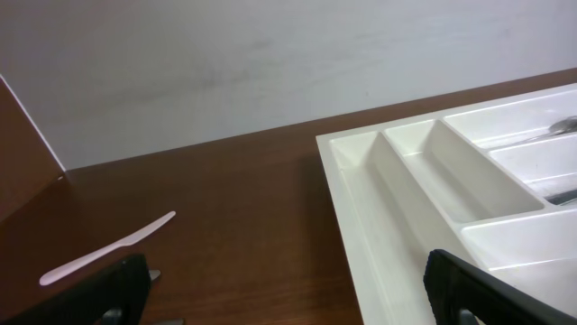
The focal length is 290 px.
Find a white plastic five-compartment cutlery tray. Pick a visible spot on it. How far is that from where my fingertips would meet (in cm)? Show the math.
Where the fingertips would meet: at (286, 267), depth ≈ 9.5 cm
White plastic five-compartment cutlery tray: at (439, 185), depth ≈ 36.3 cm
Ahead = object depth − fingertip depth = 36.3 − 9.5 = 26.8 cm
Right of the fingertips ≈ 18.7 cm
Down from the fingertips ≈ -0.6 cm
Straight-line distance = √(ahead² + right² + down²) = √(26.8² + 18.7² + (-0.6)²) = 32.7 cm
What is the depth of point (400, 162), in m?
0.339
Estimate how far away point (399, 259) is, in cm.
28.3
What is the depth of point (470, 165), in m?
0.338
